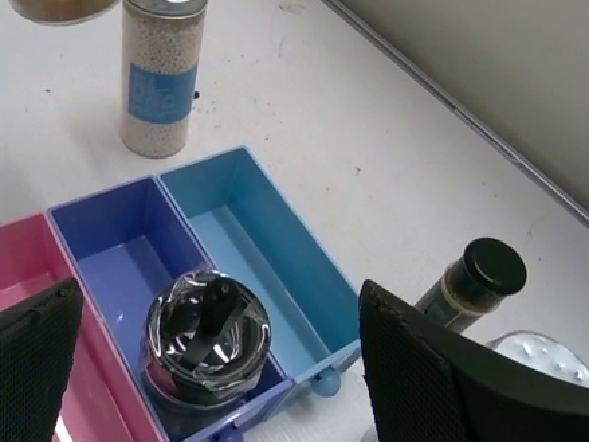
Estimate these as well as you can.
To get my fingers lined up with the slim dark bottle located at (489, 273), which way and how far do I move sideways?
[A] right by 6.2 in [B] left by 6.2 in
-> [A]
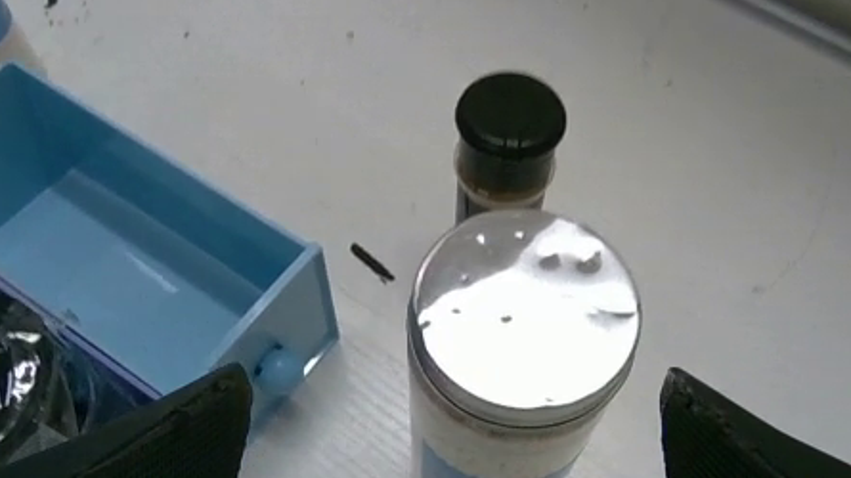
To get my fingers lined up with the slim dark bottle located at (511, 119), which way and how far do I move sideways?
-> right by 0.6 in
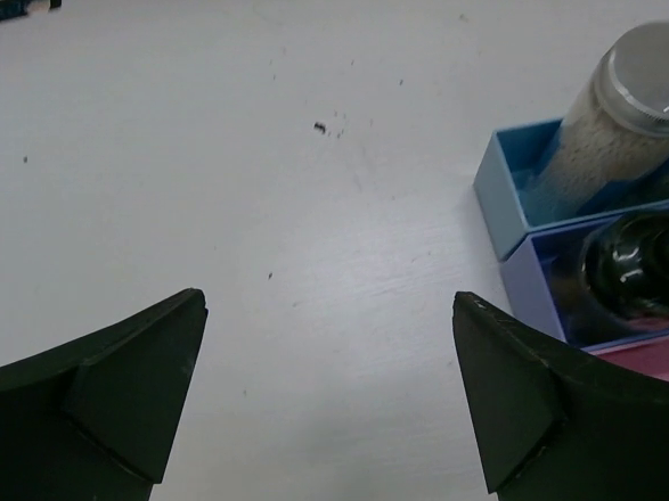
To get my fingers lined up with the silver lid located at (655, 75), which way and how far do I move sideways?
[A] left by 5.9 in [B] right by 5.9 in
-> [B]
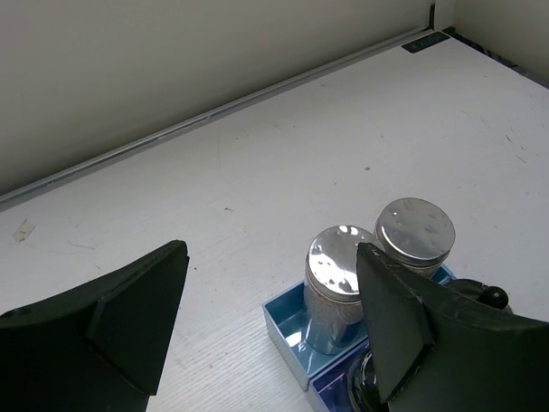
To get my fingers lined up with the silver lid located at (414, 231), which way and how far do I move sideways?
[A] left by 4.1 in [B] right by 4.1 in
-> [B]
